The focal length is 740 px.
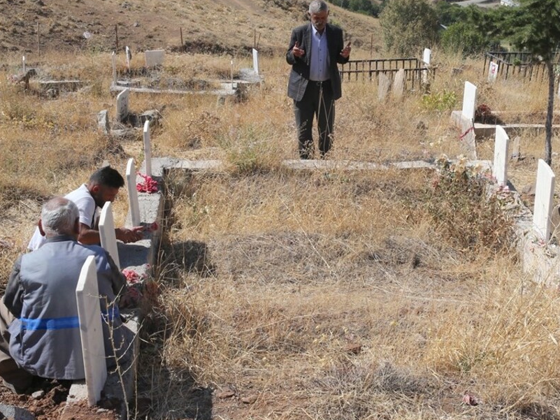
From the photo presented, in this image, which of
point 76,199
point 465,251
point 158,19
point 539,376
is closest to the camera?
point 539,376

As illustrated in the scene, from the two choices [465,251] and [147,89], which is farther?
[147,89]

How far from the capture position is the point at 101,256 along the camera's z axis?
13.9 feet

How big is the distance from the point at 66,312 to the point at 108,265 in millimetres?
407

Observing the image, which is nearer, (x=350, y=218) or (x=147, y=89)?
(x=350, y=218)

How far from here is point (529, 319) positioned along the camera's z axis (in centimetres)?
443

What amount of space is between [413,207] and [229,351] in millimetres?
2983

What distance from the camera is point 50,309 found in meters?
3.92

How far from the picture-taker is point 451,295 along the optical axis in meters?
5.48

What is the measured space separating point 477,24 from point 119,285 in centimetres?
595

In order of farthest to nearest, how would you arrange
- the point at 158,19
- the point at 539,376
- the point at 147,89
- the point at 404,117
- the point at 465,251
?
the point at 158,19 > the point at 147,89 > the point at 404,117 > the point at 465,251 > the point at 539,376

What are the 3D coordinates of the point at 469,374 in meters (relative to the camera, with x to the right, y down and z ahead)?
(1.09, 0.95, 4.14)

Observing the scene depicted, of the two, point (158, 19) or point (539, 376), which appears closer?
point (539, 376)

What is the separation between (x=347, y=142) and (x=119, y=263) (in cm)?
425

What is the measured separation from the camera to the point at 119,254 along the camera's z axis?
552 cm

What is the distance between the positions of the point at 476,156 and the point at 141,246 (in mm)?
5265

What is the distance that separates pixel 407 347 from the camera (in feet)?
14.8

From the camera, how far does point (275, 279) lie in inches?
227

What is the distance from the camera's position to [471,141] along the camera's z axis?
9.39m

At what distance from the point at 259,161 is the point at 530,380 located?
4199 millimetres

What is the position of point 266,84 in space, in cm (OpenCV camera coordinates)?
(-25, -233, 1374)

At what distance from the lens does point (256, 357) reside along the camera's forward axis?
4.59 m

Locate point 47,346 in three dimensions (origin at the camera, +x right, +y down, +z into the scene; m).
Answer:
(-1.21, 0.72, 3.93)
